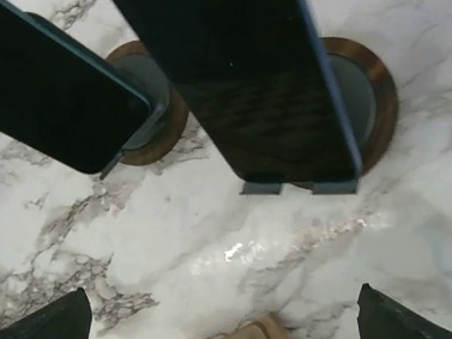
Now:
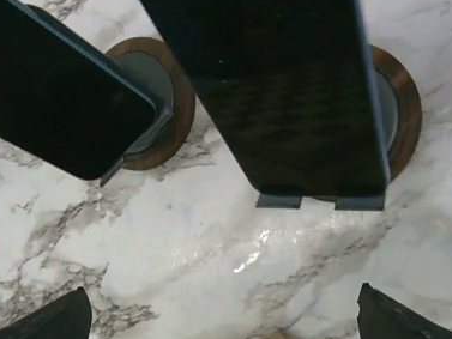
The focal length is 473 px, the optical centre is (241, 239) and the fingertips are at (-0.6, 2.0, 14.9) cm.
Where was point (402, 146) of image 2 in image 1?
[379, 135]
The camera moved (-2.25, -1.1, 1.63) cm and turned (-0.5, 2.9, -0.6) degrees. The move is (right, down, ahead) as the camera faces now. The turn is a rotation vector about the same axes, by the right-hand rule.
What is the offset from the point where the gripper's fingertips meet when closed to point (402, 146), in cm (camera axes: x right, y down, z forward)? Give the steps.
Same point in image 1: (379, 135)
Lens distortion: small
Without the rotation = (379, 135) rotated by (0.5, -2.9, 0.6) degrees = (355, 133)
Parallax in x = 355 - 402 = -47 px
Pixels from centre = 355 - 241 = 114 px
Depth = (focal length * move right - pixels from centre * move ahead) / parallax = (473 * (-2.25) - 114 * 1.63) / (-47) = (-1064.25 - 185.82) / (-47) = -1250.07 / (-47) = 26.6 cm
Right of the camera = (x - centre x) * depth / focal length = (402 - 241) * 26.6 / 473 = 9.1 cm
Down from the camera = (y - centre y) * depth / focal length = (146 - 239) * 26.6 / 473 = -5.2 cm
From the fingertips = (right, down, depth) - fingertips = (9.1, -5.2, 26.6) - (-0.6, 2.0, 14.9) = (9.7, -7.2, 11.7) cm
Between the fingers? no
